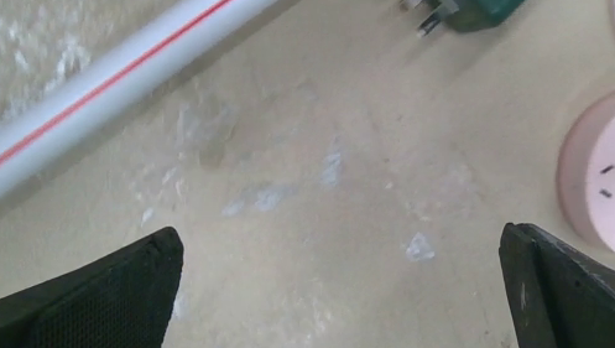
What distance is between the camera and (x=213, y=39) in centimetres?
25.1

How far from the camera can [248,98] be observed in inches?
11.00

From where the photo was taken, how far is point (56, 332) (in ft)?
0.30

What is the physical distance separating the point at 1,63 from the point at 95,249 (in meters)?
0.10

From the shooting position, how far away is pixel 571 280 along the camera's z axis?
9.7 cm

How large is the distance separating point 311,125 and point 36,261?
0.497ft

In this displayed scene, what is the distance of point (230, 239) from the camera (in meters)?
0.29

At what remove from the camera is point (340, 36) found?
10.95 inches

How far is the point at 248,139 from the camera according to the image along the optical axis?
0.928ft

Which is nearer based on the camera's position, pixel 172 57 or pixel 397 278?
pixel 172 57

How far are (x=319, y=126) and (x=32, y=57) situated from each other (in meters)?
0.14

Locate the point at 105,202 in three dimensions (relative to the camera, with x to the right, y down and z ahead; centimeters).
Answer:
(-9.9, 1.4, 28.2)

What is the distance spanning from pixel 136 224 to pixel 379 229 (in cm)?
12.7

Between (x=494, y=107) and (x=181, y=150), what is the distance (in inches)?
6.79

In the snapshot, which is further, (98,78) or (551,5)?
(551,5)

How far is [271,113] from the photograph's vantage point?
28.2cm

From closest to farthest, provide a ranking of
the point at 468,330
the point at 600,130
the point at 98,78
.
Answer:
the point at 98,78 < the point at 600,130 < the point at 468,330

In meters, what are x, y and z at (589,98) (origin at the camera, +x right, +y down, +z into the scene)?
(0.169, -0.045, 0.298)

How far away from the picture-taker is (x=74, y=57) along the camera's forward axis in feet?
0.88

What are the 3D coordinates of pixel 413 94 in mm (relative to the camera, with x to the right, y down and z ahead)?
(59, -44, 287)

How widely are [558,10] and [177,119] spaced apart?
8.66 inches

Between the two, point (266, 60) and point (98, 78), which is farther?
point (266, 60)

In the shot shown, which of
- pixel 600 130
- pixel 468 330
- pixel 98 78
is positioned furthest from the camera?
pixel 468 330
